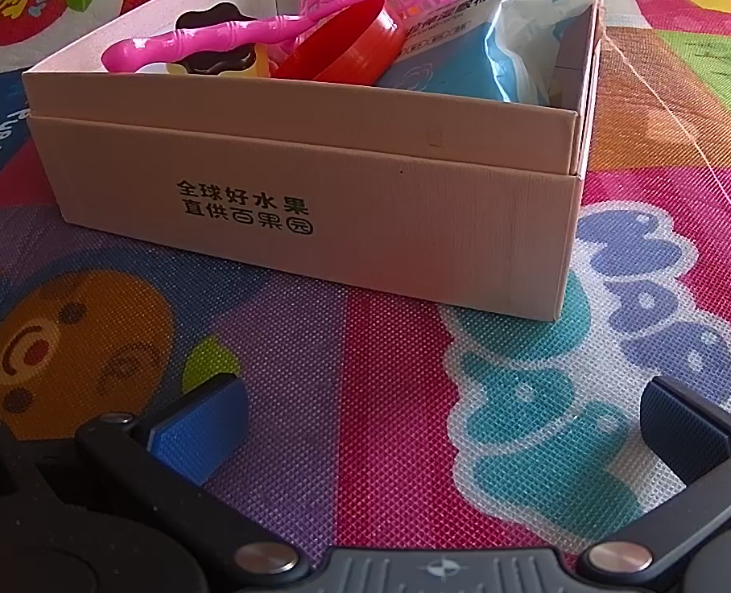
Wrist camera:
<question>Estimate depth: point column 166, row 337. (in cm) Use a full sentence.</question>
<answer>From where the picture was taken, point column 166, row 337 is about 18.1 centimeters away.</answer>
<question>Give a pixel on the bright cartoon-print play mat, and its distance along the optical axis in cm.</question>
<answer>column 718, row 113, 26.5 centimeters</answer>
<question>What's the distance to point column 297, row 348 from the camera position in cm? Use a full sentence.</question>
<answer>The distance between the camera and point column 297, row 348 comes out to 17.4 centimeters.</answer>
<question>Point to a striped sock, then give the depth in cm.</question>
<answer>I don't see a striped sock.</answer>
